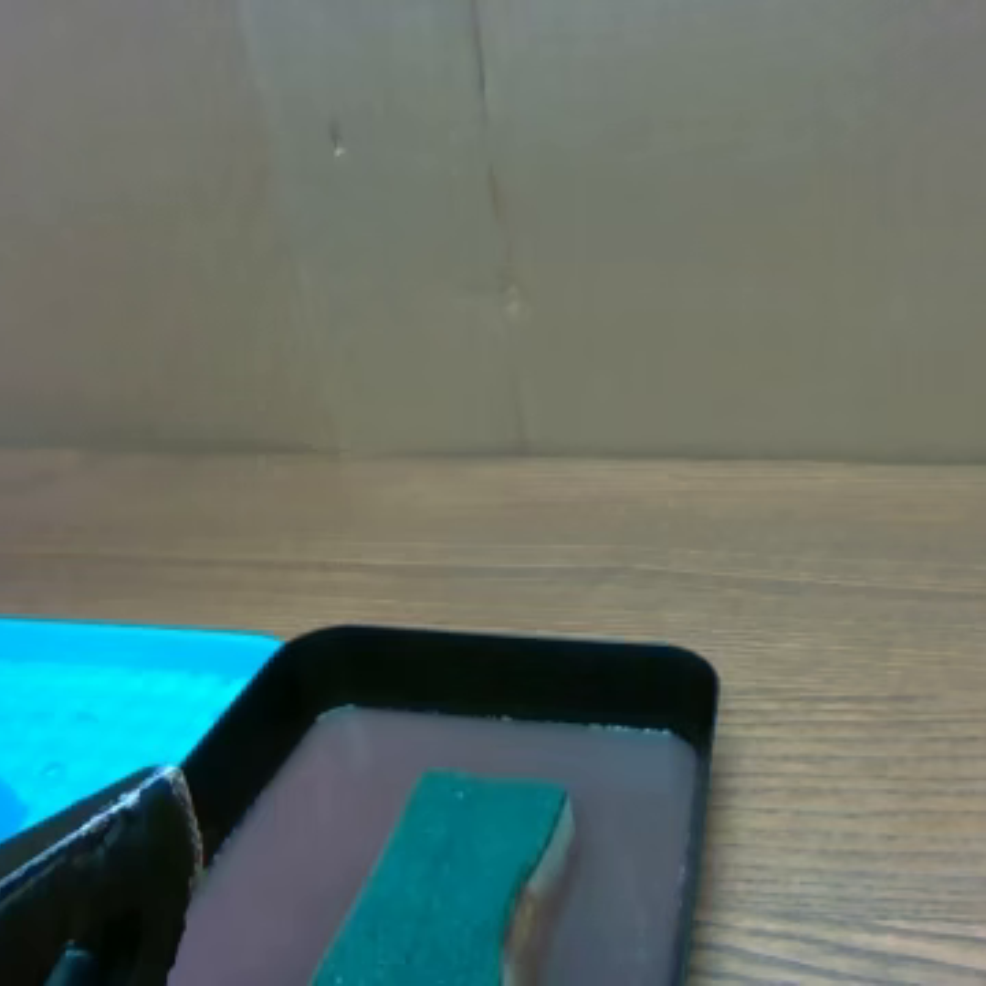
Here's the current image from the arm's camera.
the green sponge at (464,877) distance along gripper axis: 12.6 cm
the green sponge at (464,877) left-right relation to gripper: Left
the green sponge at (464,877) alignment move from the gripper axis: 4.8 cm left, 15.0 cm down
